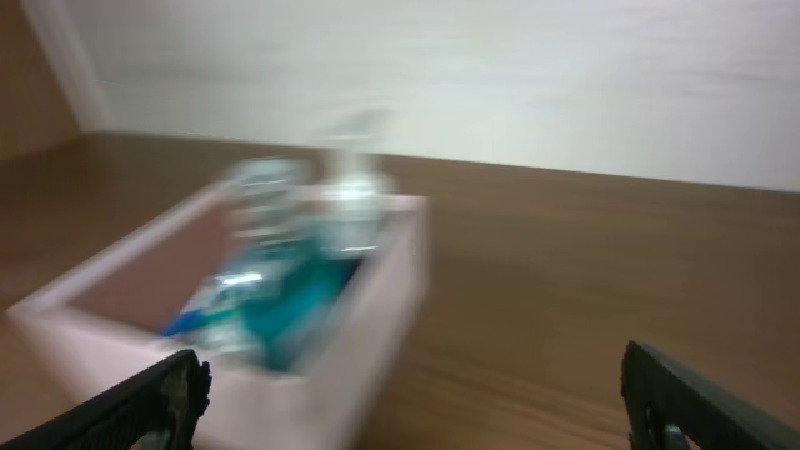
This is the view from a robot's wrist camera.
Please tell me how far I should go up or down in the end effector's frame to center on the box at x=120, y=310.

down: 11.2 cm

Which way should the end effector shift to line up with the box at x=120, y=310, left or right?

left

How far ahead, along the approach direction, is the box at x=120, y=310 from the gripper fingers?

17.3 cm

